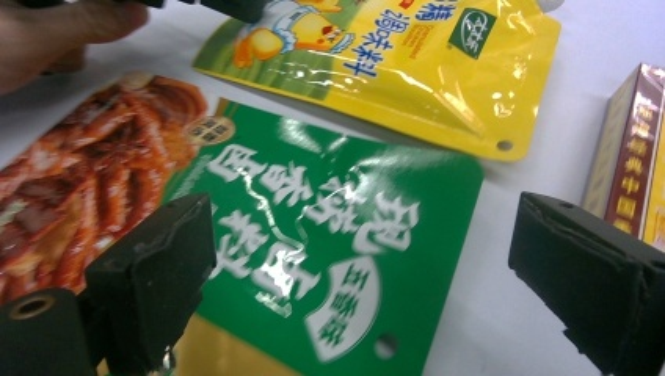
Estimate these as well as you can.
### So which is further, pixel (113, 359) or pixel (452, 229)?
pixel (452, 229)

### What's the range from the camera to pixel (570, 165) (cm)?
16.5

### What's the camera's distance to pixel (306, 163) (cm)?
16.4

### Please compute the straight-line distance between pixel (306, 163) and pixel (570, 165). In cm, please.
12.8

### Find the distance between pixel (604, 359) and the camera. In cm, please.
6.5

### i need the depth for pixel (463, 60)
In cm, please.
18.1

